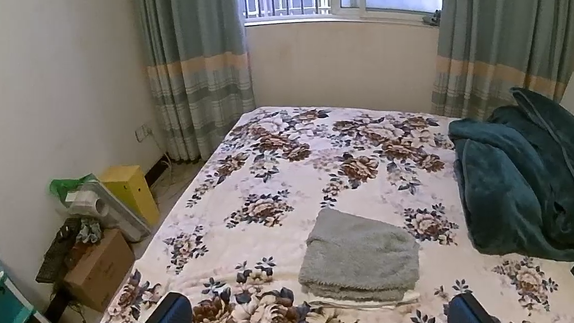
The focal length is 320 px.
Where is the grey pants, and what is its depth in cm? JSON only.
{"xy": [360, 258], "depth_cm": 67.7}
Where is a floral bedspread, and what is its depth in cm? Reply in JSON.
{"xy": [275, 174], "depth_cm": 114.3}
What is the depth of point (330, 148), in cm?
127.7
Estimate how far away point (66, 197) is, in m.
1.07
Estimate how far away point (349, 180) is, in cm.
110.0
